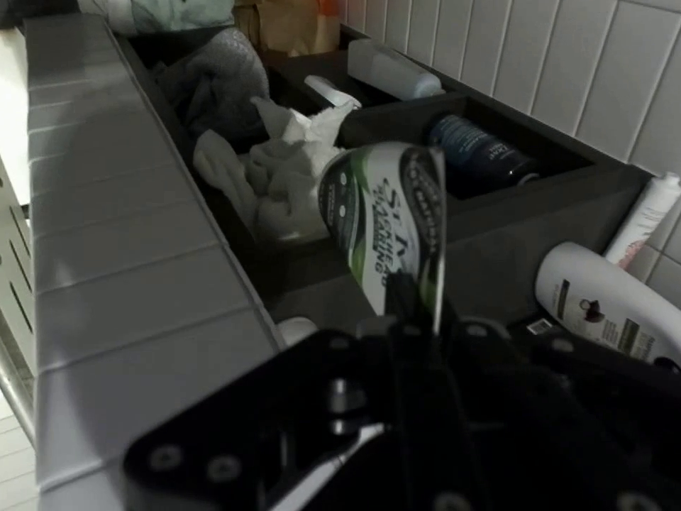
Depth-wise, point (450,233) exceeds the squeeze tube seen at (381,220) by 31.2 cm.
The estimated depth of point (38,108) from the camera is 63.3 cm.
The straight-line distance between point (54,64) and the squeeze tube seen at (381,220) is 80.7 cm.
The camera sees point (371,201) at a depth of 16.4 cm.
The camera is separated from point (492,249) by 49.4 cm.
